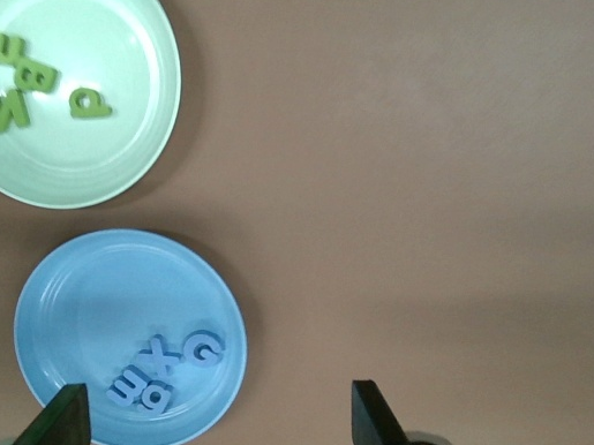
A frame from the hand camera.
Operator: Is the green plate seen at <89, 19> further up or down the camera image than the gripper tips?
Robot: Up.
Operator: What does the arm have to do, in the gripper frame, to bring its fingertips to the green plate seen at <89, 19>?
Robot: 11.5cm left; 19.9cm up; 21.0cm forward.
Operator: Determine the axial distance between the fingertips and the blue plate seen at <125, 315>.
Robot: About 22.6cm.
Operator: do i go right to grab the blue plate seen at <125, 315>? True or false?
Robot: False.
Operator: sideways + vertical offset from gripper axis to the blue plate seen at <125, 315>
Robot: 9.8cm left; 4.6cm down.
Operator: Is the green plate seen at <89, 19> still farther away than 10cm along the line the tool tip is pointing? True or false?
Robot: True.
